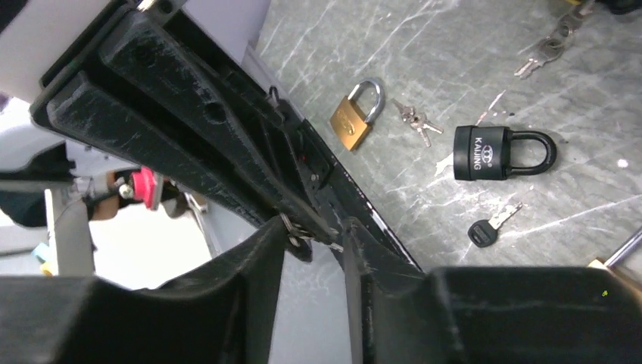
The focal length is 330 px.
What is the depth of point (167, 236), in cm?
287.5
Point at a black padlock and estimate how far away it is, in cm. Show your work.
Pixel: (482, 143)
Opposite edges: (505, 127), (505, 179)
Apparent span = 179 - 127 = 52 px
Actual span: about 5.0 cm
Depth = focal length * actual span / apparent span = 330 * 5.0 / 52 = 31.7 cm
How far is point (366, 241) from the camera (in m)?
0.107
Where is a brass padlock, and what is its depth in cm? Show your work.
Pixel: (350, 121)
Opposite edges: (340, 139), (377, 79)
Apparent span = sqrt((377 - 340)^2 + (139 - 79)^2) = 70 px
Actual span: about 10.2 cm
Depth = focal length * actual span / apparent span = 330 * 10.2 / 70 = 48.1 cm
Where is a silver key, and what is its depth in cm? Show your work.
Pixel: (511, 208)
Opposite edges: (491, 226), (516, 204)
Apparent span = sqrt((516 - 491)^2 + (226 - 204)^2) = 33 px
Actual span: about 3.3 cm
Depth = focal length * actual span / apparent span = 330 * 3.3 / 33 = 33.0 cm
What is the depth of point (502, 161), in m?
0.311
